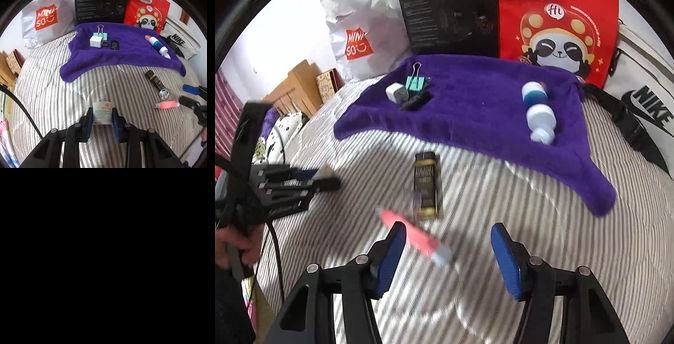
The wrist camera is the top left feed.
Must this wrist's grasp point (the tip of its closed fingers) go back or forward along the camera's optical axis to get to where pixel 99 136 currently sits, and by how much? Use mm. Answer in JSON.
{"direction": "back", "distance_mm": 23}

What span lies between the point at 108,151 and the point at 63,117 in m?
0.09

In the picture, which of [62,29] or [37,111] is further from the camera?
[62,29]

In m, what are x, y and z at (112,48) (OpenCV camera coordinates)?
(0.024, -0.102, 0.173)

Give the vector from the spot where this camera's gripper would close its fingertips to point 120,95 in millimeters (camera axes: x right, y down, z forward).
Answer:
(32, -25, 10)

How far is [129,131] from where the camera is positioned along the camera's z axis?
0.220ft

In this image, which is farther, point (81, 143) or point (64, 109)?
point (64, 109)

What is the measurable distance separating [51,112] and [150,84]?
0.21 m

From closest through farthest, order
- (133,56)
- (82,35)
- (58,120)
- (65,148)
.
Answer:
1. (65,148)
2. (58,120)
3. (133,56)
4. (82,35)

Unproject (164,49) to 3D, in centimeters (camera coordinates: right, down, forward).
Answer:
(20.8, -13.5, 17.6)

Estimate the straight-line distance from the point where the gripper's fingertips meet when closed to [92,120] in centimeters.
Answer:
3.5

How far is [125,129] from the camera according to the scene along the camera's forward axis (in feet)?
0.23

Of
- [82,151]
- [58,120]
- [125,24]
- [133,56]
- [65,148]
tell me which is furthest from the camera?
[125,24]

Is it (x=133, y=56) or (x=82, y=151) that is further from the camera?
(x=133, y=56)

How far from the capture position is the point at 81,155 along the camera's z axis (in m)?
0.09

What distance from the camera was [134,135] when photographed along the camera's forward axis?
61 mm

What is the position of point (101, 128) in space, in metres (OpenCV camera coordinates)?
(-0.001, 0.061, 0.114)

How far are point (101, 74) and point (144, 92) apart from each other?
3.75 inches

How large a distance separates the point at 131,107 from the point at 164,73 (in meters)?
0.16

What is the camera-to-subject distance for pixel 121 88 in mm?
146

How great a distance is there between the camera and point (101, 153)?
94mm

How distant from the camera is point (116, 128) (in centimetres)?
7.8

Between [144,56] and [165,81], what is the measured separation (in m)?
0.09

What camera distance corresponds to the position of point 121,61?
0.16 metres

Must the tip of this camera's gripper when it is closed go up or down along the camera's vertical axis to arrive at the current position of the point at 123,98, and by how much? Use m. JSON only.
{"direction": "up", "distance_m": 0.019}

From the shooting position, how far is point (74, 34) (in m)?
0.24

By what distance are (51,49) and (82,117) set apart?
0.26 metres
